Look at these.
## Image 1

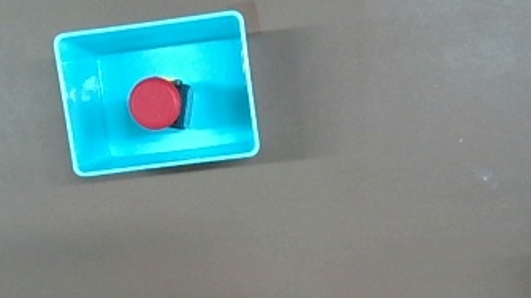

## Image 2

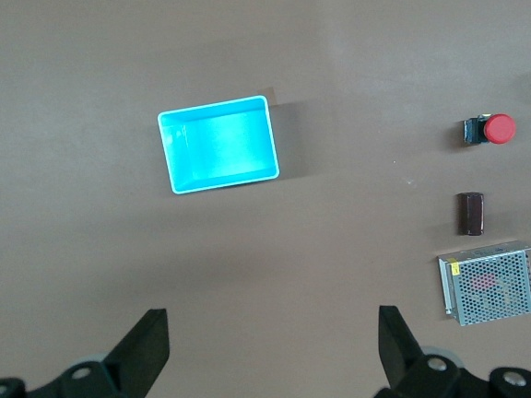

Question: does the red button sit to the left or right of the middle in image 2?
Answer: Right

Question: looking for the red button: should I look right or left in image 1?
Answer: Left

